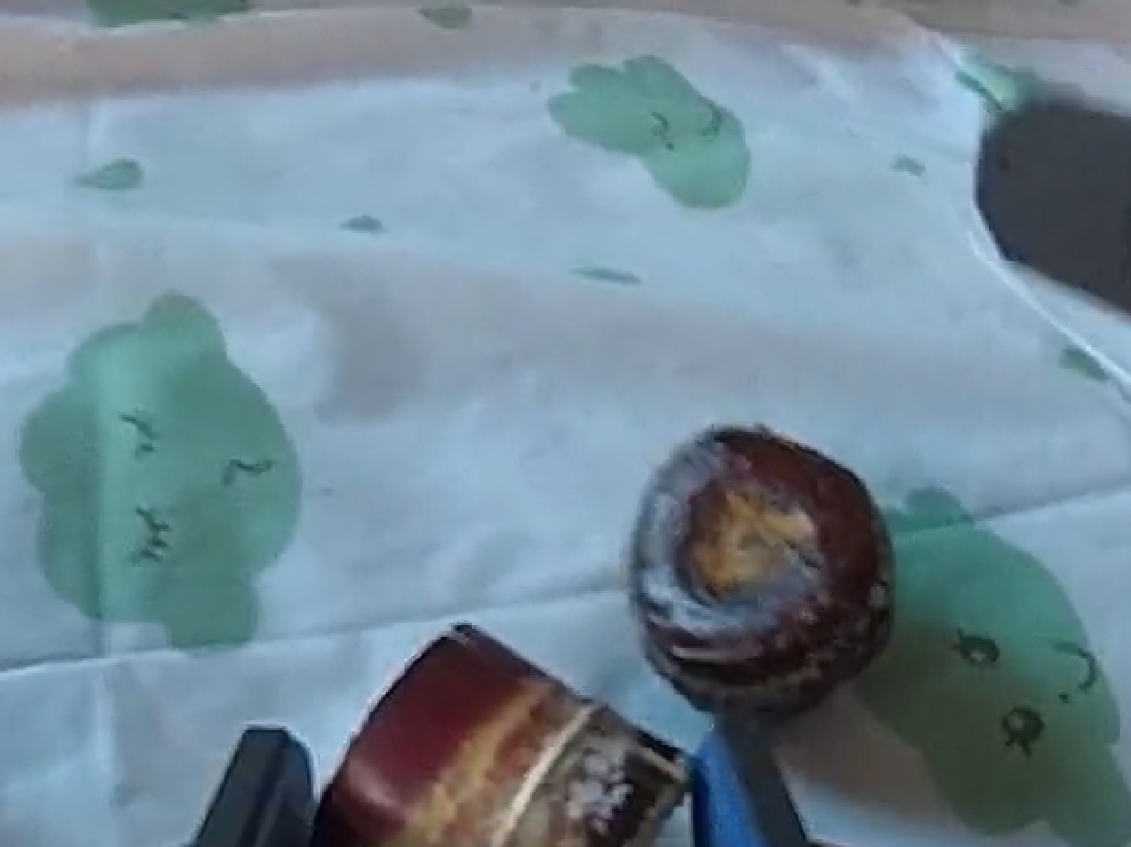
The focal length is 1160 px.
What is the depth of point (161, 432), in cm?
18.0
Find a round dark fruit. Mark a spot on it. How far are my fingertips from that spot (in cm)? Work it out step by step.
Where the fingertips would meet: pixel (496, 768), depth ≈ 13.1 cm
Round dark fruit: pixel (762, 573), depth ≈ 14.5 cm
Ahead = object depth − fingertip depth = 14.5 − 13.1 = 1.4 cm
Right of the fingertips ≈ 3.4 cm
Down from the fingertips ≈ -2.1 cm
Distance = √(ahead² + right² + down²) = √(1.4² + 3.4² + (-2.1)²) = 4.2 cm
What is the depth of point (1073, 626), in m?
0.170
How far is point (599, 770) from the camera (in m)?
0.110
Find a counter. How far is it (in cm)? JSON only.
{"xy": [194, 194], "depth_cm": 22.7}
